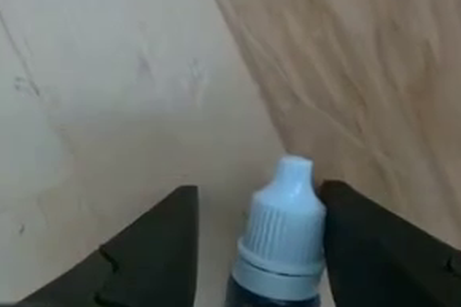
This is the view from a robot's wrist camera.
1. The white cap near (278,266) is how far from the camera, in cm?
9.2
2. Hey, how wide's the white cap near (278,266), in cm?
1.4
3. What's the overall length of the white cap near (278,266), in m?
0.026
